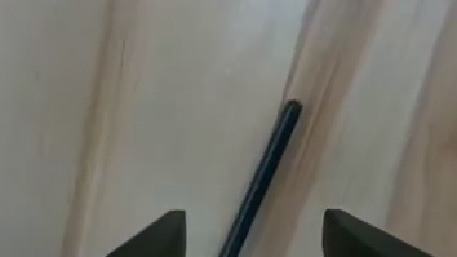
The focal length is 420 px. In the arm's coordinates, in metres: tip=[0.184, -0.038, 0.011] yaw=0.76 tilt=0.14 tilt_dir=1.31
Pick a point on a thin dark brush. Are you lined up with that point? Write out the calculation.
Thin dark brush: at (248, 220)
Spot straight below the gripper: (243, 196)
Gap right in the picture: about 0.001 m
Gap up in the picture: about -0.008 m
Picture right, in the arm's axes = (cos(yaw), sin(yaw)) = (cos(0.76), sin(0.76)) = (0.725, 0.689)
Picture up, in the arm's axes = (-sin(yaw), cos(yaw)) = (-0.689, 0.725)
Move = gap right * picture right + gap up * picture up = 0.001 * (0.725, 0.689) + (-0.008) * (-0.689, 0.725) = (0.006, -0.005) m
Goal = tip + move = (0.184, -0.038) + (0.006, -0.005) = (0.190, -0.043) m
Distance to move = sqrt(0.006^2 + (-0.005)^2) = 0.008 m
Lined up (within 0.02 m)? 0.008 < 0.02, so yes
